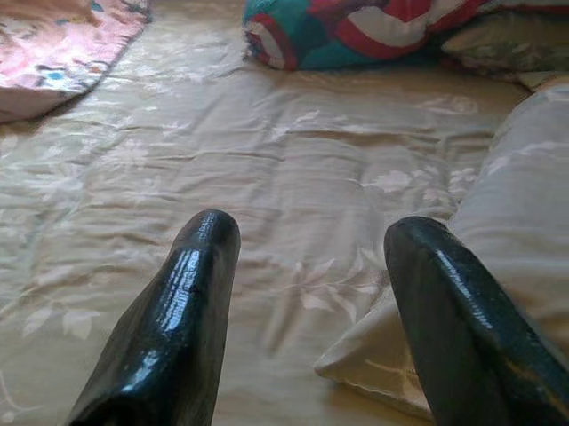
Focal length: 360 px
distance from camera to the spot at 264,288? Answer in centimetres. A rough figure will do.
About 40 centimetres
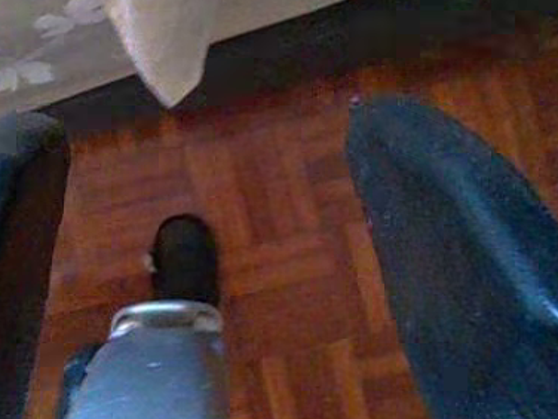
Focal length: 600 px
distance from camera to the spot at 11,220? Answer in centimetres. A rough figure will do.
About 7 centimetres
